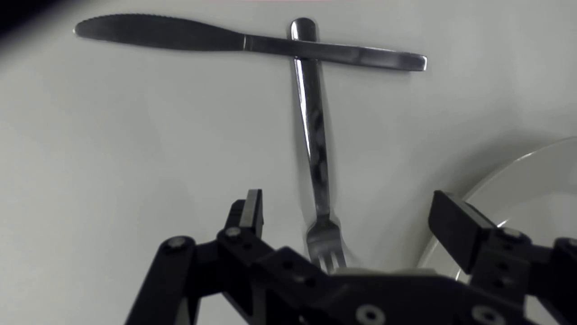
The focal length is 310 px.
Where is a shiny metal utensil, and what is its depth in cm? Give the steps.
Pixel: (151, 30)
Opposite edges: (79, 22), (426, 63)
Span in pixels = sqrt((426 - 79)^2 + (63 - 22)^2) = 349 px
Physical span: about 20.7 cm
Depth = focal length * physical span / span in pixels = 310 * 20.7 / 349 = 18.4 cm
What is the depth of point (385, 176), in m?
0.217
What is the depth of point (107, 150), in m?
0.181
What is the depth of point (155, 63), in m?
0.176
